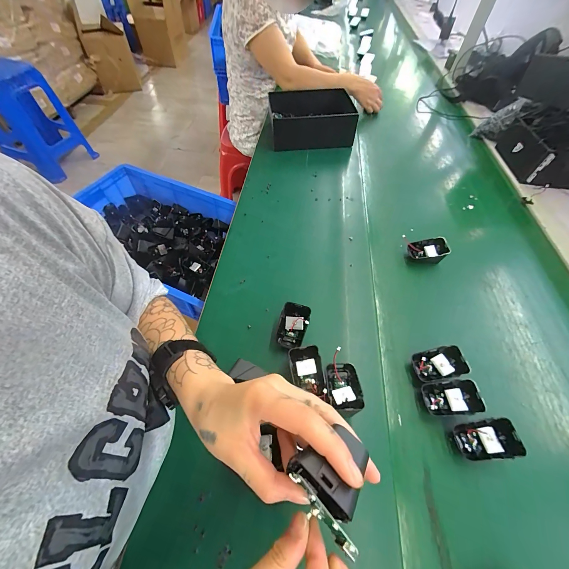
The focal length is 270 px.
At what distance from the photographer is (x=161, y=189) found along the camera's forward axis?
3.246ft

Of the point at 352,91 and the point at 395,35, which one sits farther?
the point at 395,35

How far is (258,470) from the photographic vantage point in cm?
18.9

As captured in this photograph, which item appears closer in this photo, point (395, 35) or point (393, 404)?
point (393, 404)

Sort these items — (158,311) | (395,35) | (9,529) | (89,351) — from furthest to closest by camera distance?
(395,35), (158,311), (89,351), (9,529)

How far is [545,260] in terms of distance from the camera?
575mm

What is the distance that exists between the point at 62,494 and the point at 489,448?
0.444m

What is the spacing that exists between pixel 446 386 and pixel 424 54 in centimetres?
206.9

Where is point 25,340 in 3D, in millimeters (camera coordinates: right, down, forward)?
(-158, 34, 162)

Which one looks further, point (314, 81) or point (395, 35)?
point (395, 35)

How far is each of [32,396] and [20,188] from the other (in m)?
0.142

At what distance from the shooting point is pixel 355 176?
2.274 feet

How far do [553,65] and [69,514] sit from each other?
125.9 centimetres

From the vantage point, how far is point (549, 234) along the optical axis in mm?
607

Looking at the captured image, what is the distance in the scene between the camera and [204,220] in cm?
101.3

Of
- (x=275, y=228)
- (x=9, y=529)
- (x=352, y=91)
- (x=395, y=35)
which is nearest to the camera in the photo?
(x=9, y=529)

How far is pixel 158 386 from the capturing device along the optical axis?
0.945ft

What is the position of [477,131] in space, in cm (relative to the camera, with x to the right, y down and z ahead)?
(62.0, -49.2, 85.3)

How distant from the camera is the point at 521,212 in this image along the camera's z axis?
2.173 ft

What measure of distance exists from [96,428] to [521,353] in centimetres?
57.8

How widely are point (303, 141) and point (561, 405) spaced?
765mm

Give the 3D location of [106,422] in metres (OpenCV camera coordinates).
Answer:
(-0.138, 0.107, 0.207)

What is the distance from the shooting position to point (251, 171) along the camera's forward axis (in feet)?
2.271
